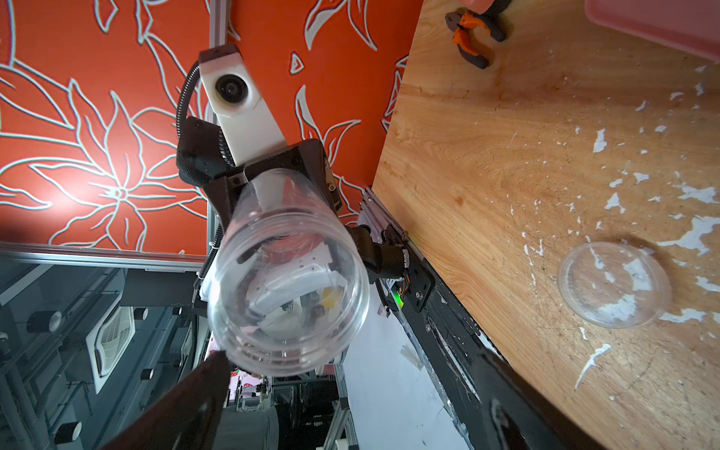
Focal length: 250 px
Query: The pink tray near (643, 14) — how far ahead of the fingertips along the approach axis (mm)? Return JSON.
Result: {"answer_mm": 196}
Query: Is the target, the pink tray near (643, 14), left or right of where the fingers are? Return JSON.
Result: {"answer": "right"}
